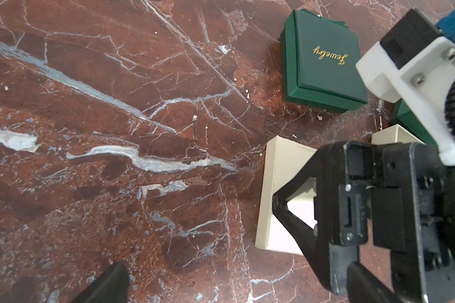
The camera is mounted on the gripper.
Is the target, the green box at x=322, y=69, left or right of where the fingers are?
right
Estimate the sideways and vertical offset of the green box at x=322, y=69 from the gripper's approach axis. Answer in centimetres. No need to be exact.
8 right, 5 up
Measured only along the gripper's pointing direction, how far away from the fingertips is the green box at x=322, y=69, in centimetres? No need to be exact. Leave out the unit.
17
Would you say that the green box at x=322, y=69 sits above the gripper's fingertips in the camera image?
yes
